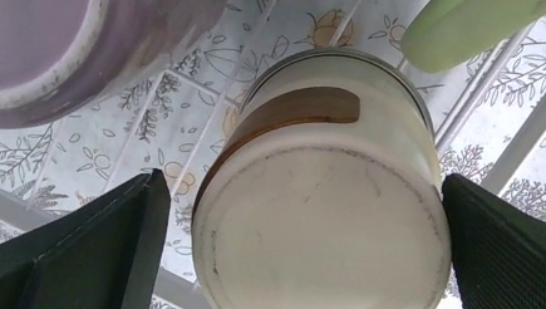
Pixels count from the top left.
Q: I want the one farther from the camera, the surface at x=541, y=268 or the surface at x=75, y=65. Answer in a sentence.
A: I'd go with the surface at x=75, y=65.
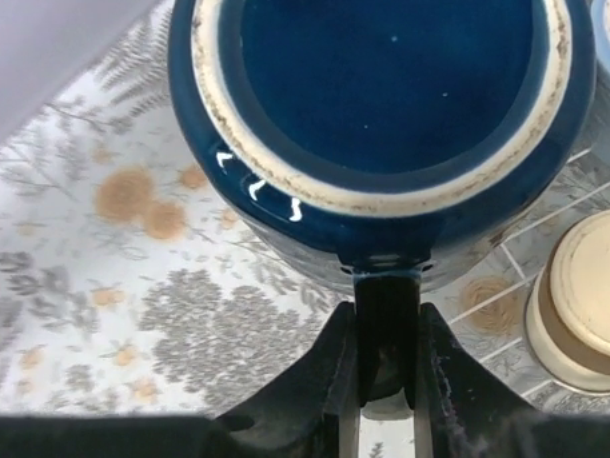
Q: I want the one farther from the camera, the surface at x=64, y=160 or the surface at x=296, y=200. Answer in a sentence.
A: I'd go with the surface at x=64, y=160.
